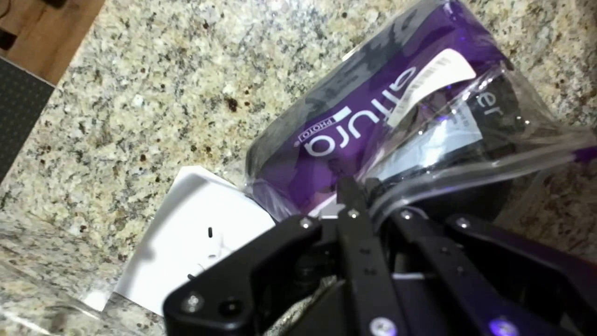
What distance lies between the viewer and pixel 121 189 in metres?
0.28

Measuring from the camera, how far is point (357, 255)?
0.10m

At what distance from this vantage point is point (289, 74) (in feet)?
0.94

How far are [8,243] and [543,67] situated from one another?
1.399ft

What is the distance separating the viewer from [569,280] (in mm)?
94

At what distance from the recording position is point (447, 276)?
0.288ft

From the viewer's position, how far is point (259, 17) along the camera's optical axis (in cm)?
28.5

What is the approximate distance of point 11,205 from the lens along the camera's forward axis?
0.28 m

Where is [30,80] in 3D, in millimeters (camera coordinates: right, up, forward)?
(-844, 276, 1069)

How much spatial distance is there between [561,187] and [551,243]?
0.05 meters

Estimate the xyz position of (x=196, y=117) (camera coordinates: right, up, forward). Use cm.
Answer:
(-8.7, 4.3, 28.4)

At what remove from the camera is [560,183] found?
300mm

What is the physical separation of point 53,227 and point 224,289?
25.7 cm

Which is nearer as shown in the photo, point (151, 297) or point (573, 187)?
point (151, 297)

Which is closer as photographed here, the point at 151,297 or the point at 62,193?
the point at 151,297

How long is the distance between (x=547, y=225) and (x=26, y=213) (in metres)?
0.44

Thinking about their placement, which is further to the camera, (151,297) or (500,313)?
(151,297)

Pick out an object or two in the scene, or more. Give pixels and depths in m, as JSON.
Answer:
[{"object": "granite counter", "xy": [154, 107], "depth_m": 0.282}]
